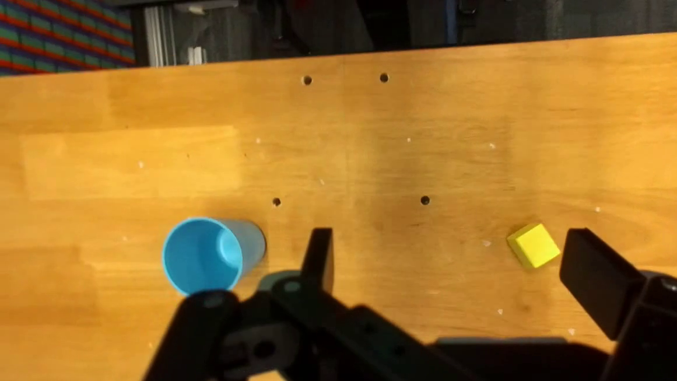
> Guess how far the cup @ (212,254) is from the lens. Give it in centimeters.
Looks like 48.9 cm.
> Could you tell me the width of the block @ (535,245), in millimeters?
roughly 39 mm
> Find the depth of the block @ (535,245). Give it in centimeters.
The block @ (535,245) sits about 42.8 cm away.
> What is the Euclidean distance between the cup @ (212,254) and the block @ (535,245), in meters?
My estimate is 0.352 m.
